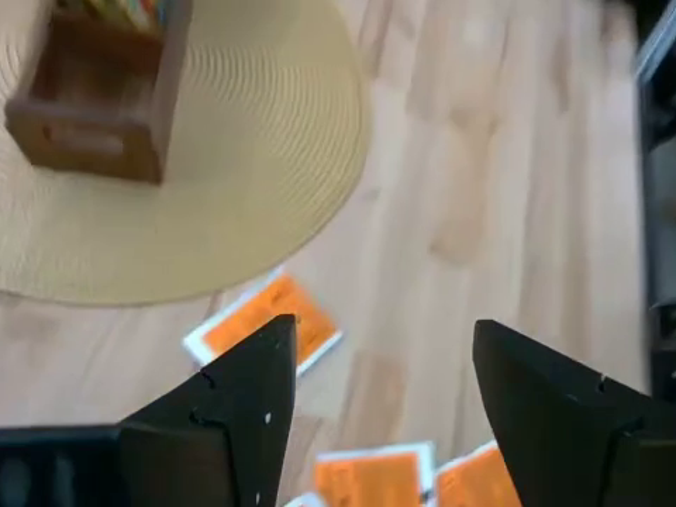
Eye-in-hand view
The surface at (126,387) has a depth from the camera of 27.3cm.
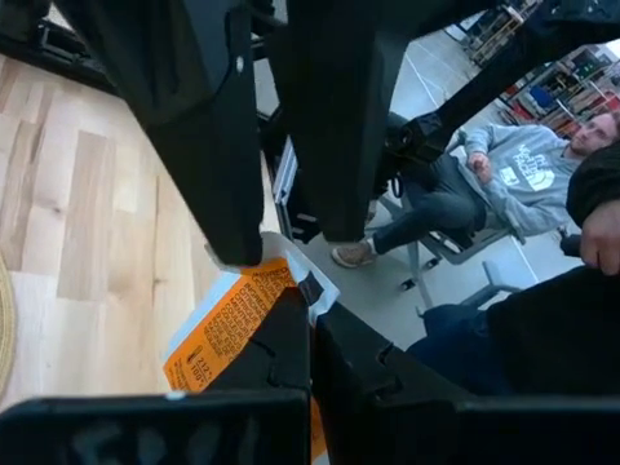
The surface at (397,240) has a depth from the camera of 208.4cm.
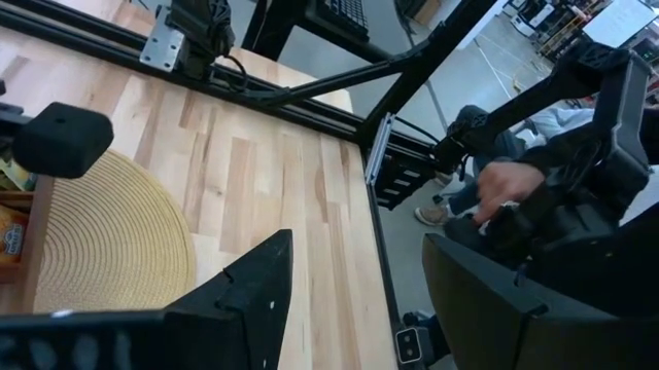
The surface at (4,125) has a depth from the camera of 22.8cm.
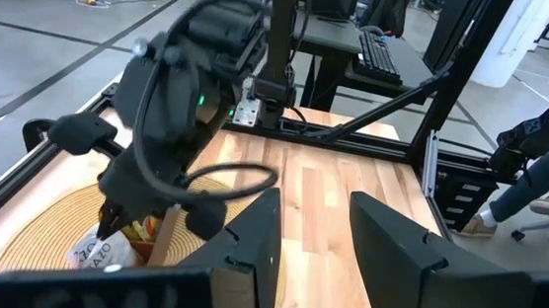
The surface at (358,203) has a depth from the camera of 9.5cm.
